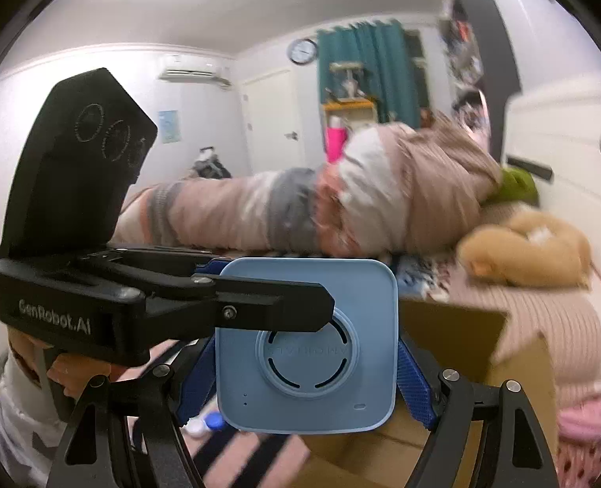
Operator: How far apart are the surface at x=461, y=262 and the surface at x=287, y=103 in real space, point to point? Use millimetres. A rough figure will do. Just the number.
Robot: 3282
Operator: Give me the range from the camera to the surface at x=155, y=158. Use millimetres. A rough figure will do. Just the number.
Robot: 2230
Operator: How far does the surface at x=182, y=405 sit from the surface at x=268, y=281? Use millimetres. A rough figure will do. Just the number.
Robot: 56
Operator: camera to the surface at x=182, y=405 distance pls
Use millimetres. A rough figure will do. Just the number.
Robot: 63
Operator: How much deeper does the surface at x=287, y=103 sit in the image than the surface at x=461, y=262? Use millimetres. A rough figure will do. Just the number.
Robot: 2567
